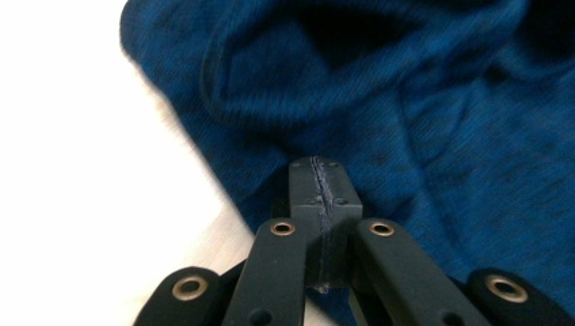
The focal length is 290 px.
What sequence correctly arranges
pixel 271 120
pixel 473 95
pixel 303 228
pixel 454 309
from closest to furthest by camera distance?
pixel 454 309 < pixel 303 228 < pixel 271 120 < pixel 473 95

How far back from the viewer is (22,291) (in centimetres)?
9.8

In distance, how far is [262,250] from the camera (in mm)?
65

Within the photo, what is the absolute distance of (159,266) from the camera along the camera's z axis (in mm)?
104

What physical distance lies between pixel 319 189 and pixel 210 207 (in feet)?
0.158

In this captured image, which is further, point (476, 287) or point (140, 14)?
point (140, 14)

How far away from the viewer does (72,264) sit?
102 mm

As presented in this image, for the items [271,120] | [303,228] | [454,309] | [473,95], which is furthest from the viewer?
[473,95]

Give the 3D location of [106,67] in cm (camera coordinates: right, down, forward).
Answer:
(-7.8, -4.1, 12.7)

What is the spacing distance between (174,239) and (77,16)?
0.113 m

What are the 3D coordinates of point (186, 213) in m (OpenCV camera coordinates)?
(-0.037, 0.019, 0.110)

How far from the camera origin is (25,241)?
10.3cm

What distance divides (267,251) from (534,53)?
0.162m

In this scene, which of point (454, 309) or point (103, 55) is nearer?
point (454, 309)

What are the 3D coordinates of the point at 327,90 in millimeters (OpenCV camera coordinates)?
(14, -24, 98)

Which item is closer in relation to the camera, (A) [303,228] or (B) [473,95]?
(A) [303,228]

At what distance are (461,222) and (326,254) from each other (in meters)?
0.063

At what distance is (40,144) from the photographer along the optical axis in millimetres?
114

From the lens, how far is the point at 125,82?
0.125 metres

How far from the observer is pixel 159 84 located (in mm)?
106

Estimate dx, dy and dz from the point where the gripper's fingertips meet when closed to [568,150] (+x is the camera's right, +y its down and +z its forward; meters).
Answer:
(0.106, -0.012, 0.008)

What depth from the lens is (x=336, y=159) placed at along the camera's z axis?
10.2cm

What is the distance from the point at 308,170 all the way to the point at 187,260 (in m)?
0.055

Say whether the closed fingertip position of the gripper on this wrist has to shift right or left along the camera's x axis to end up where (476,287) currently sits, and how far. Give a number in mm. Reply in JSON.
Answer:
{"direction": "right", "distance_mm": 27}

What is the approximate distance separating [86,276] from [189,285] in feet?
0.216

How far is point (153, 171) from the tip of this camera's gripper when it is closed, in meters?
0.062

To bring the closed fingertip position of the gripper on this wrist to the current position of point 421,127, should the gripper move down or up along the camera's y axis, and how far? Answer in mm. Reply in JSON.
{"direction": "up", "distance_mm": 21}
